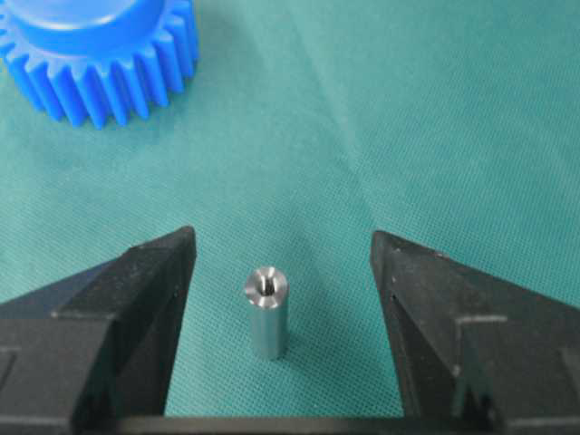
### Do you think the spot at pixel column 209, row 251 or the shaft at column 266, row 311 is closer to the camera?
the shaft at column 266, row 311

